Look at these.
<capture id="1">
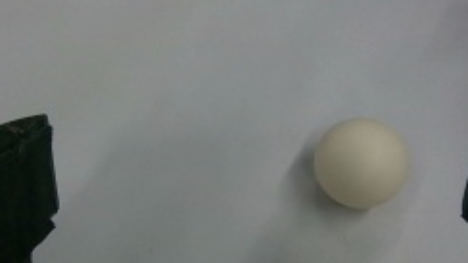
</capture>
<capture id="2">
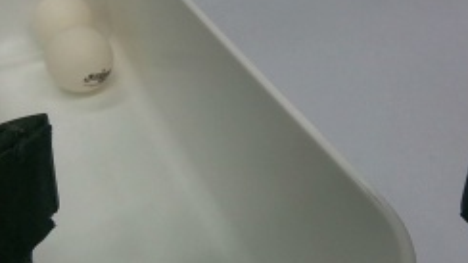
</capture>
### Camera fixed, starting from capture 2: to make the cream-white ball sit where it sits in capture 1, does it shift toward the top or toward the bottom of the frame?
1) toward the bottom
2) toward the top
1) toward the bottom

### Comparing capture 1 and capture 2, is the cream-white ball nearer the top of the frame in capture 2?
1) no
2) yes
2) yes

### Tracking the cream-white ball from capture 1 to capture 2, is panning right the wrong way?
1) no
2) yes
2) yes

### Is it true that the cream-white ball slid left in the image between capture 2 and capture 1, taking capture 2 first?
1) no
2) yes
1) no

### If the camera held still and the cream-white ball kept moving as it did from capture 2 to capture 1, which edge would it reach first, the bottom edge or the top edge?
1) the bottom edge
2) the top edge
1) the bottom edge

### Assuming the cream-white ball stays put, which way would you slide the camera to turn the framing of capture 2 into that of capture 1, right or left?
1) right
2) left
2) left

